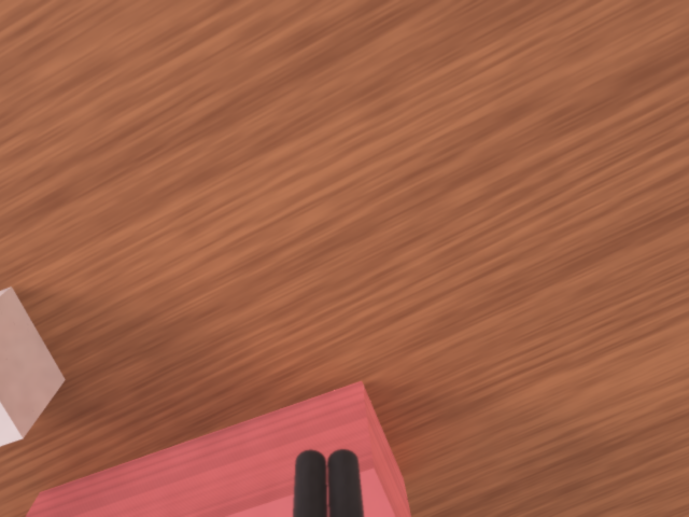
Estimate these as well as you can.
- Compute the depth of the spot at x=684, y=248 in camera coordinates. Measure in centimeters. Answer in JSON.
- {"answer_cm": 18.9}
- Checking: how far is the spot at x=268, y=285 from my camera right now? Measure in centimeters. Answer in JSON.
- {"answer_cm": 18.7}
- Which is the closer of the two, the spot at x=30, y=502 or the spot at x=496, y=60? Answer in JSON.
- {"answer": "spot at x=496, y=60"}
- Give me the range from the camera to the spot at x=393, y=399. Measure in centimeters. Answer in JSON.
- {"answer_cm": 20.1}
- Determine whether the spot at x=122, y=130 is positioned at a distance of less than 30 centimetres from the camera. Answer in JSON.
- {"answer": true}
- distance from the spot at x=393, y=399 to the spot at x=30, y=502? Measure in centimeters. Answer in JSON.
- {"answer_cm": 12.8}
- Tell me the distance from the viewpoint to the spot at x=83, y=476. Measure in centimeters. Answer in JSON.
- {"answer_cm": 20.6}
